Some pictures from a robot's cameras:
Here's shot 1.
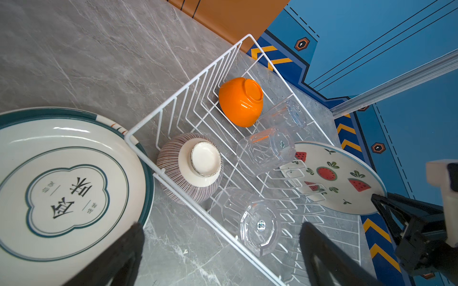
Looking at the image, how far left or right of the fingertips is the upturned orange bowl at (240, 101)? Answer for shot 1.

Right 40mm

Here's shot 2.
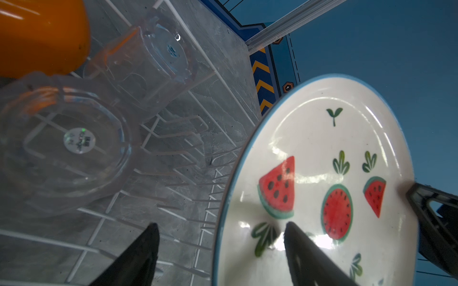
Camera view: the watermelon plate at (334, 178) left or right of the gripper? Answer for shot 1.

Right

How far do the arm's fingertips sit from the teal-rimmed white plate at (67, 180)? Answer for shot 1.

205mm

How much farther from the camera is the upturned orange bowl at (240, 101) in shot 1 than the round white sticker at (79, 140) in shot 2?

245mm

